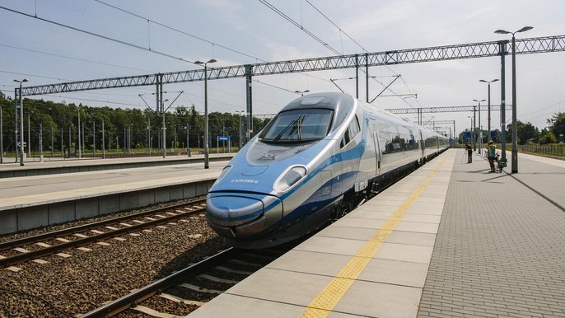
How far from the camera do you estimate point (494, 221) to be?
8859 mm

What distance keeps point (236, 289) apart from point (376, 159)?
7.33 meters

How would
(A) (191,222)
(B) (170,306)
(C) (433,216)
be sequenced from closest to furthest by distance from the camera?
(B) (170,306) < (C) (433,216) < (A) (191,222)

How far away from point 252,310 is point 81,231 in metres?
7.54

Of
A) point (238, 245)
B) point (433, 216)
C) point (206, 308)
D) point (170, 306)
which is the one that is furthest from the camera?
point (433, 216)

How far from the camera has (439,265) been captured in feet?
18.3

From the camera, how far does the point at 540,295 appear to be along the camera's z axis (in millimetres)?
4527

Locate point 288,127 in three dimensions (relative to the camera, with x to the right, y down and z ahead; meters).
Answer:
(0.13, -0.66, 8.62)

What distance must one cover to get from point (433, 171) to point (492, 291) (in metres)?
20.1

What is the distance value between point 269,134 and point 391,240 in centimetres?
330

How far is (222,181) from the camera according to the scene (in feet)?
22.7

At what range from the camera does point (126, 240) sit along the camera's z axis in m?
9.16

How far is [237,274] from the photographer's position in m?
6.64

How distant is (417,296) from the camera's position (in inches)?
174

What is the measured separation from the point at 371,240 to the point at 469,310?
2.78 meters

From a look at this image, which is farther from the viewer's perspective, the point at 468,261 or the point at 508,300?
the point at 468,261

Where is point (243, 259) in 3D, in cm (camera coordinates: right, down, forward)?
(-69, 178, 734)

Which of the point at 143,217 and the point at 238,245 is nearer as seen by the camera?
the point at 238,245

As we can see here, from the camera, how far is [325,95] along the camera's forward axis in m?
9.57

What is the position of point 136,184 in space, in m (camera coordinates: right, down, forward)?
(-5.81, 1.00, 16.55)

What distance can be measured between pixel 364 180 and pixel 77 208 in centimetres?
811

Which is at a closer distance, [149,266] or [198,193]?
[149,266]

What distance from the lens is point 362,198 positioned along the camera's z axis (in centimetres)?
1105
